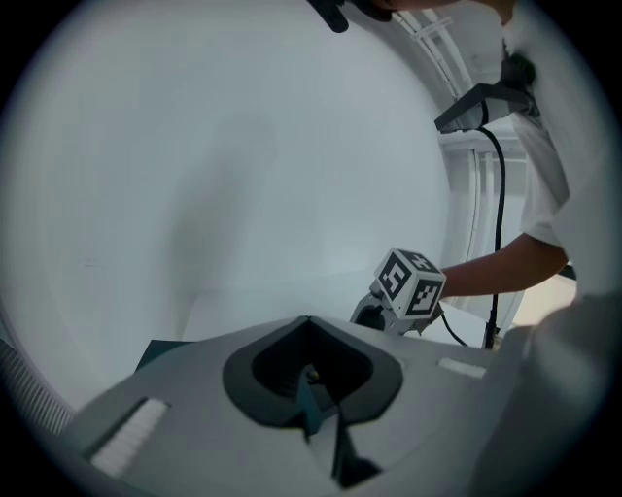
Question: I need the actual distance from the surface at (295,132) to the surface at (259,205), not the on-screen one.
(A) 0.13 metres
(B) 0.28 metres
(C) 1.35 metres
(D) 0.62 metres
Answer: B

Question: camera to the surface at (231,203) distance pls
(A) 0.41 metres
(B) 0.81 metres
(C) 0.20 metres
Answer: A

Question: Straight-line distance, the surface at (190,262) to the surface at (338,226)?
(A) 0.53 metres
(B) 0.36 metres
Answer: A

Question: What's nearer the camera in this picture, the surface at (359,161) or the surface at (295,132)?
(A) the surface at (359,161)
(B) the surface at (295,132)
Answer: B

